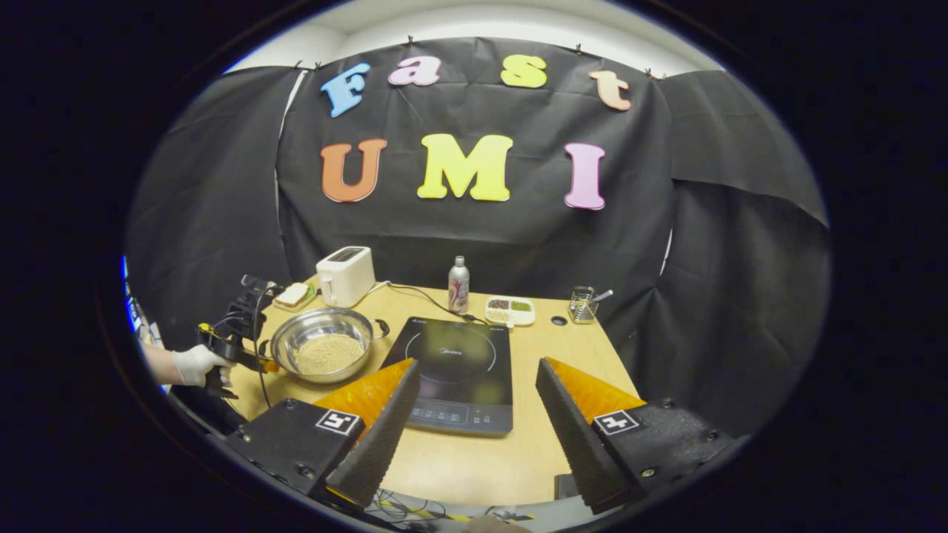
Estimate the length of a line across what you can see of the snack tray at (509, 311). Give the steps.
True span ≈ 15.8 cm
Edges: (485, 309), (535, 314)
Span in the image = √((535 - 485)² + (314 - 309)²) = 50 px
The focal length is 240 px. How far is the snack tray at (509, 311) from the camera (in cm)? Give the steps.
Depth = focal length · true span / span in the image = 240 · 15.8 / 50 = 75.8 cm
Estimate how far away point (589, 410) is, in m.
0.076
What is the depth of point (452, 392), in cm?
38.0
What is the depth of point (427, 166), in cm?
82.6
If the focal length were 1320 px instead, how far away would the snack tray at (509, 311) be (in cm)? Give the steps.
Depth = focal length · true span / span in the image = 1320 · 15.8 / 50 = 417.1 cm
